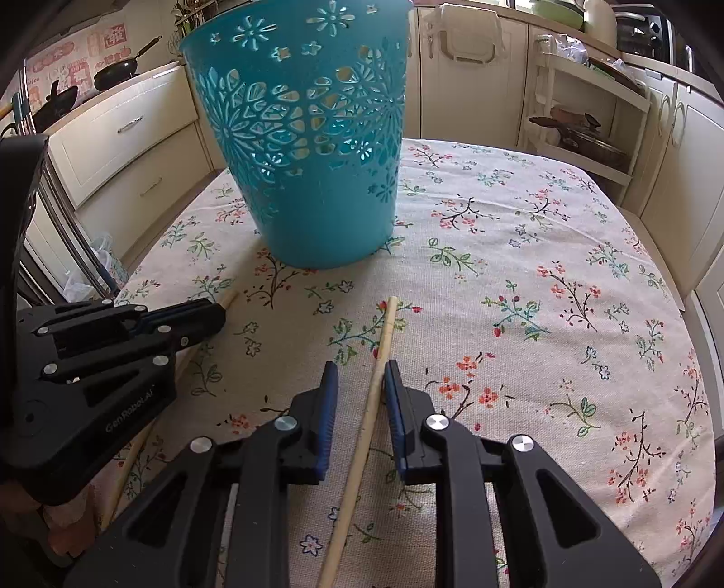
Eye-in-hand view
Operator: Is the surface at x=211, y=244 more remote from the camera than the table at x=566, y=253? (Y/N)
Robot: Y
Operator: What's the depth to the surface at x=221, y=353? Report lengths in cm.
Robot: 14.3 cm
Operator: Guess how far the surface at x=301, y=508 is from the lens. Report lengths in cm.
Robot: 9.0 cm
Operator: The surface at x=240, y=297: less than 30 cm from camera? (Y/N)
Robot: Y
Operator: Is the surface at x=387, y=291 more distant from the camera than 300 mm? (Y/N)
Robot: N
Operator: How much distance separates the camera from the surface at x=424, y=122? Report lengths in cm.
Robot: 85.0 cm
